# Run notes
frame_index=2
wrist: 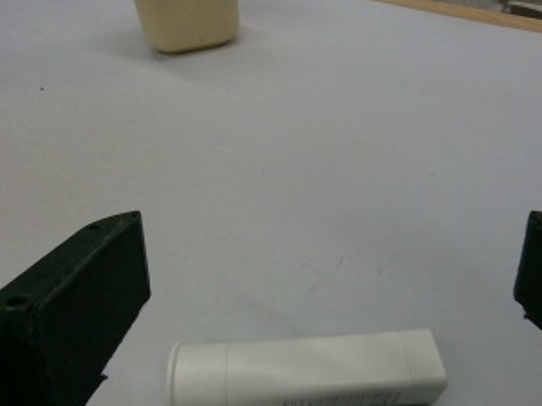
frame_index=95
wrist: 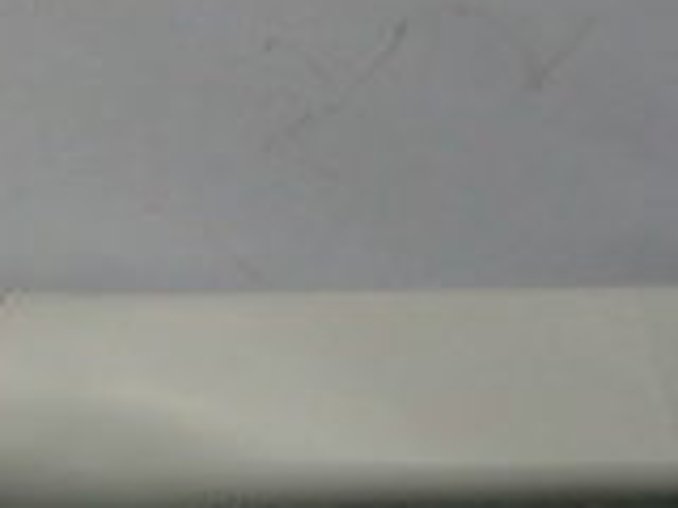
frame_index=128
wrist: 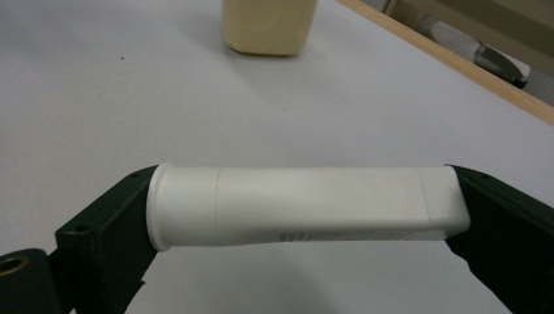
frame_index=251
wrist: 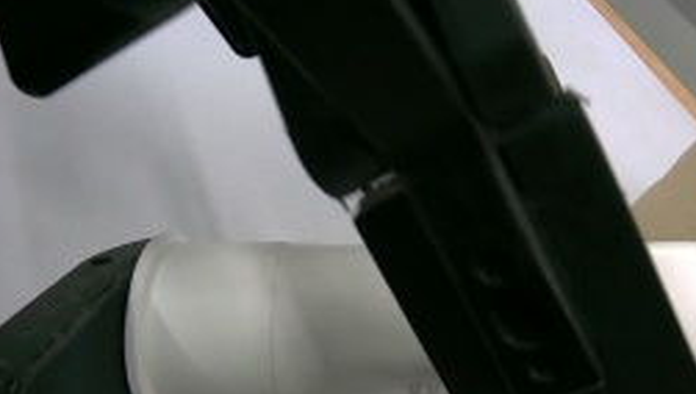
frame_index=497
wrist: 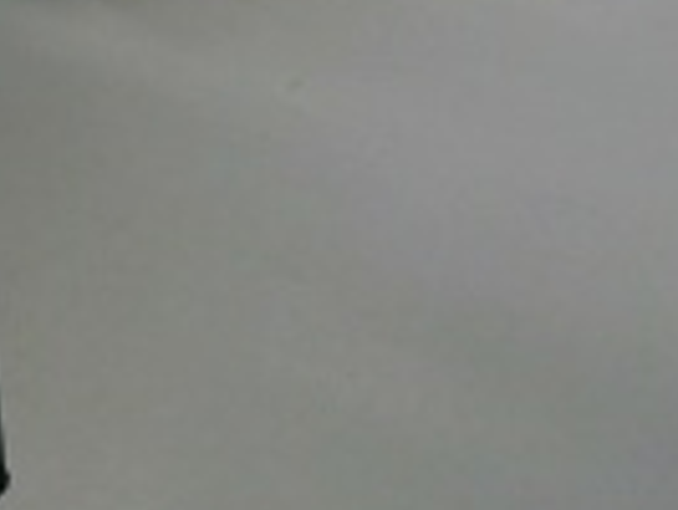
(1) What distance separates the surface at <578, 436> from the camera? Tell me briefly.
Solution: 19.1cm from the camera.
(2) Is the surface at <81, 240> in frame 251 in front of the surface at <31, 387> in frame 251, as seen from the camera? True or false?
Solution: false
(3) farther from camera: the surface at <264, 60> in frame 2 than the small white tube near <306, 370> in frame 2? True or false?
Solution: true
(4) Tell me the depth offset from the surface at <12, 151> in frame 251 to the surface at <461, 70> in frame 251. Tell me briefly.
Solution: Roughly -13.6cm.
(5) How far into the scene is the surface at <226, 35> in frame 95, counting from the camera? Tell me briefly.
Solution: Its depth is about 12.1cm.
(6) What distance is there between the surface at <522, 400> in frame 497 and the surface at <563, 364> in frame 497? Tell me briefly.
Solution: My estimate is 1.1cm.
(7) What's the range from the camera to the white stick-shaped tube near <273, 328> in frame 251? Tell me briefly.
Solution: 7.7cm.
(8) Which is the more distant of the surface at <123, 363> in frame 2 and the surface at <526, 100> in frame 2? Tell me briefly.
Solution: The surface at <526, 100> in frame 2 is more distant.
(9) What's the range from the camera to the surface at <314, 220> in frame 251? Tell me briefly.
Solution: About 21.2cm from the camera.
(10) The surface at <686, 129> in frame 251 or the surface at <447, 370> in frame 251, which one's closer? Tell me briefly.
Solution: Going with the surface at <447, 370> in frame 251.
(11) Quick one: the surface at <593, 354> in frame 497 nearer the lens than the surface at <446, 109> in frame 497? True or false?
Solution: true
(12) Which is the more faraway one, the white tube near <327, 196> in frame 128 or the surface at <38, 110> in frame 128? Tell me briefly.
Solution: Looks like the surface at <38, 110> in frame 128.
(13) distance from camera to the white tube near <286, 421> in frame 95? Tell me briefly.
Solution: 7.2cm from the camera.
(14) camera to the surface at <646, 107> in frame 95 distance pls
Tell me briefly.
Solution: Looks like 12.4cm.
